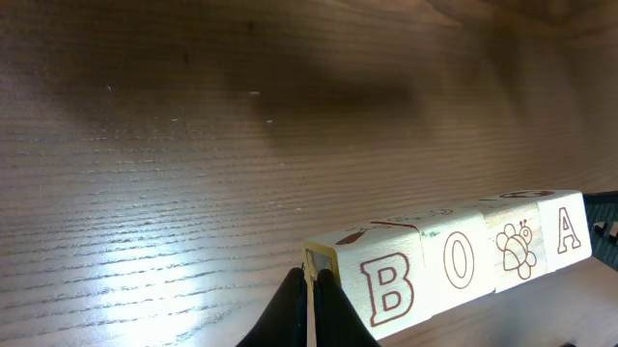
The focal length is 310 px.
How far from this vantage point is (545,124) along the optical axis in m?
0.306

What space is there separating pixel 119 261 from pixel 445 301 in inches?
6.03

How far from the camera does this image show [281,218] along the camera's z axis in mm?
195

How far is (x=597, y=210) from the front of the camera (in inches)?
5.26

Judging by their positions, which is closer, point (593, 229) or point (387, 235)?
point (387, 235)

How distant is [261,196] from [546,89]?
291 millimetres

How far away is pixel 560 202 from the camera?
133 millimetres

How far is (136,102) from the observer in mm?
149

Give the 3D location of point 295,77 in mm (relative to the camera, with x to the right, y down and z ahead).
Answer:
(-9, -56, 182)

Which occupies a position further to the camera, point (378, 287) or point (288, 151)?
point (288, 151)

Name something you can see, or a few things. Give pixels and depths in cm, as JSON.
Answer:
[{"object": "bee", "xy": [521, 250], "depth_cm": 12.7}]

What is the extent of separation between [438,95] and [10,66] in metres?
0.244

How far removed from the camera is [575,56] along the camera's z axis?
30.8 cm

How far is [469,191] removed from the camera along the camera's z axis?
0.893ft

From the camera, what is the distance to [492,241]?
0.400 ft

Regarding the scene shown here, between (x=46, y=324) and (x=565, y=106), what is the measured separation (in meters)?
0.445

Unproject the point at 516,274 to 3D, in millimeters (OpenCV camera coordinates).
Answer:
(83, 41, 126)

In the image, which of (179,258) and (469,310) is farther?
(469,310)
